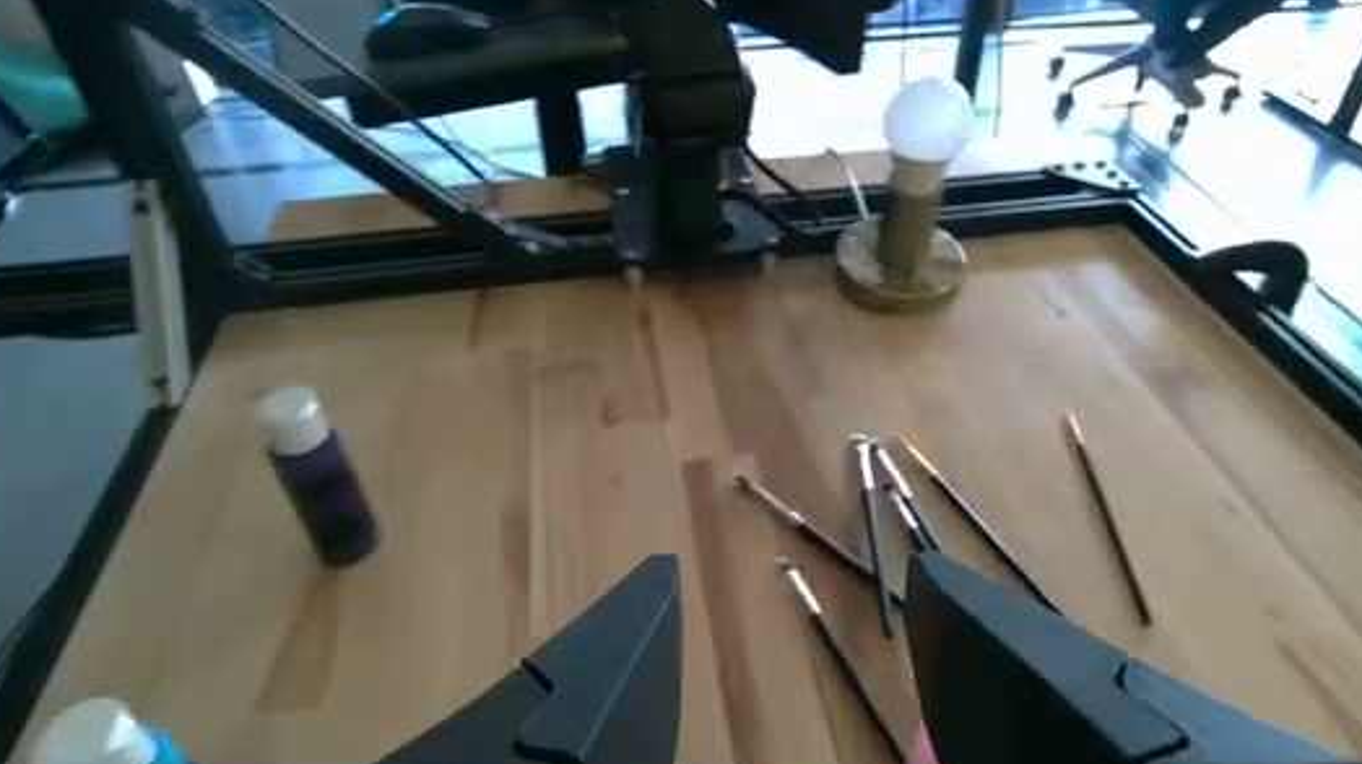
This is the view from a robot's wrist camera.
To grasp the purple bottle, what opening width is needed?
=> 31 millimeters.
Checking: how far is the purple bottle from my camera right now?
=> 396 millimeters.
